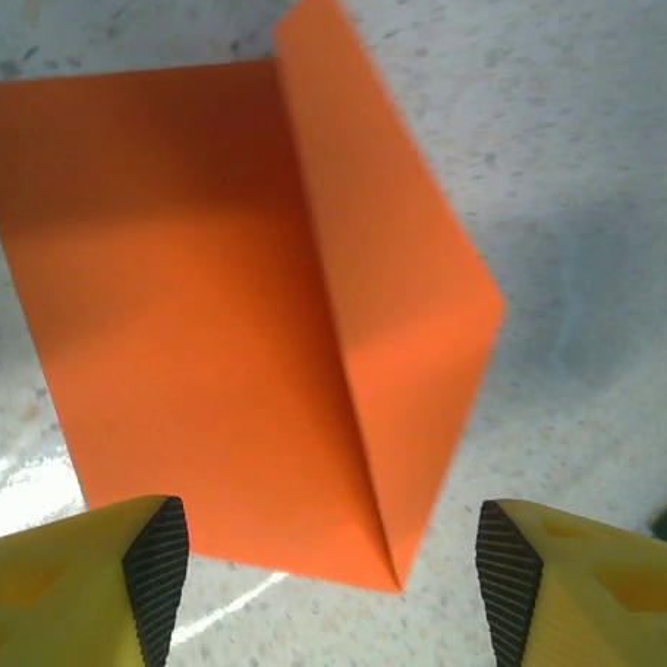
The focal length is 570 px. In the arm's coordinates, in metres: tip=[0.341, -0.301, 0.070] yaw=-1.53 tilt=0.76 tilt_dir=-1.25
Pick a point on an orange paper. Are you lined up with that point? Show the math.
Orange paper: pixel (263, 307)
Spot straight below the gripper: (164, 406)
Offset right in the picture ≈ 0.029 m
Offset up in the picture ≈ 0.020 m
Picture right, in the arm's axes = (cos(yaw), sin(yaw)) = (cos(-1.53), sin(-1.53)) = (0.041, -0.999)
Picture up, in the arm's axes = (-sin(yaw), cos(yaw)) = (0.999, 0.041)
Move = offset right × picture right + offset up × picture up = 0.029 × (0.041, -0.999) + 0.020 × (0.999, 0.041) = (0.021, -0.028) m
Target = tip + move = (0.341, -0.301) + (0.021, -0.028) = (0.362, -0.329) m
Length of the move = √(0.021² + (-0.028)²) = 0.035 m
Lined up (within 0.02 m)? 0.035 ≥ 0.02, so no
